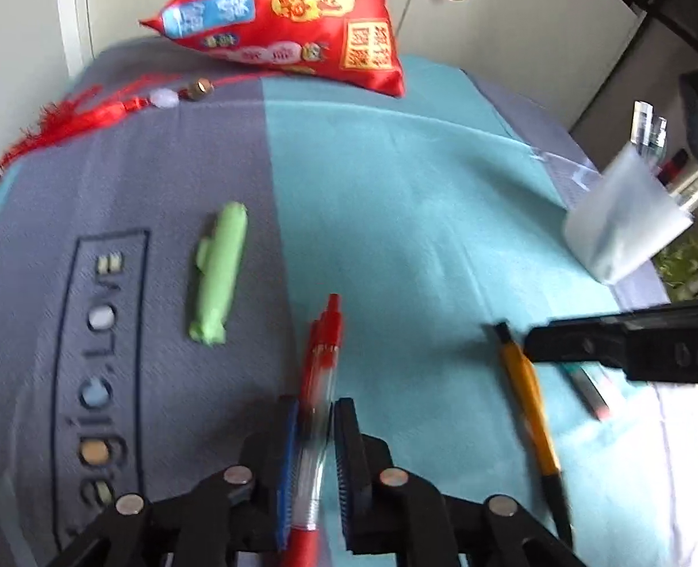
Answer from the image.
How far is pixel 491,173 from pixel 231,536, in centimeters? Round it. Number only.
28

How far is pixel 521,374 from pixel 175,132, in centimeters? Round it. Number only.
24

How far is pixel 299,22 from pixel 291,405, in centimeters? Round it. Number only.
24

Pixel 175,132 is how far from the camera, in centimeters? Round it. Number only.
19

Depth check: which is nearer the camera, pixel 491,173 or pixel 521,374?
pixel 521,374

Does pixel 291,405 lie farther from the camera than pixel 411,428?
nope

